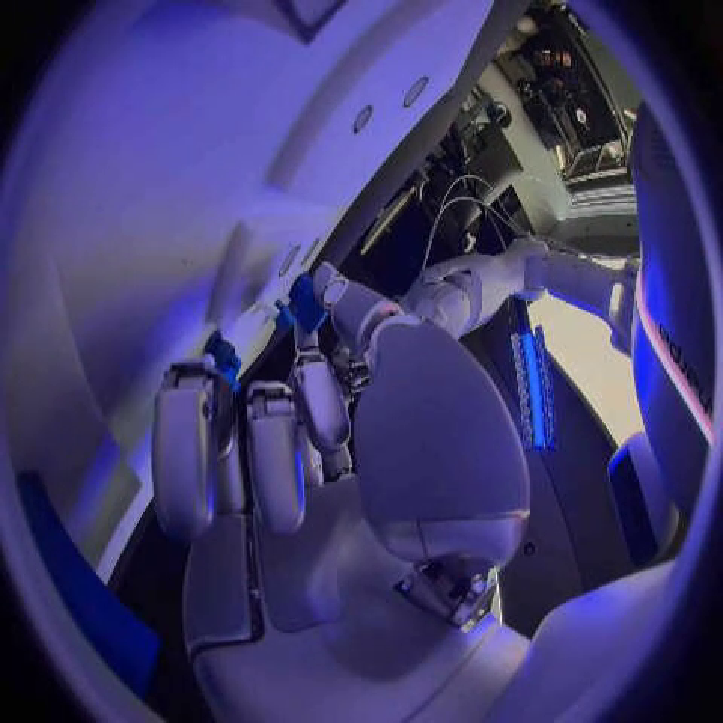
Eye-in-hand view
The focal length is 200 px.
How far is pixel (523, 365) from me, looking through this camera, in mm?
Close to 596 millimetres.

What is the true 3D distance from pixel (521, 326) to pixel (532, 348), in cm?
roughly 8.1 centimetres

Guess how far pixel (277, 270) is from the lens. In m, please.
Somewhere near 0.125 metres.

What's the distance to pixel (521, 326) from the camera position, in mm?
The depth is 603 millimetres.

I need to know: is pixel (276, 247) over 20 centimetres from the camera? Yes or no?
no

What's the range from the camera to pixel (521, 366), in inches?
It's roughly 23.7 inches from the lens.

